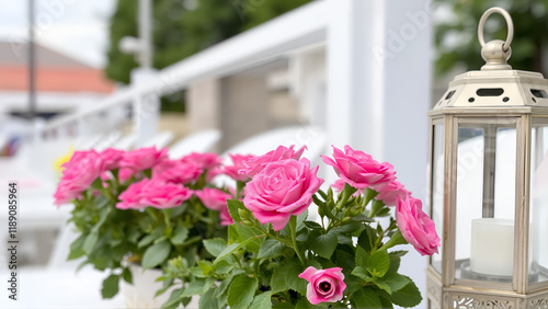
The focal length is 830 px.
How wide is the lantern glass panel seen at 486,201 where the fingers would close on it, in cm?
about 7.6 cm
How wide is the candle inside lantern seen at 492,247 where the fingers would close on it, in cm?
about 7.2 cm
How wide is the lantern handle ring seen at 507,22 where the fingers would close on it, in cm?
about 5.0 cm
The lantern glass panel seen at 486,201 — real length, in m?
about 0.207 m
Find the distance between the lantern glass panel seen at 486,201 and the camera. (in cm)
about 110.8 cm
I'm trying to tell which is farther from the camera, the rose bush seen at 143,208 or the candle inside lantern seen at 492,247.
the rose bush
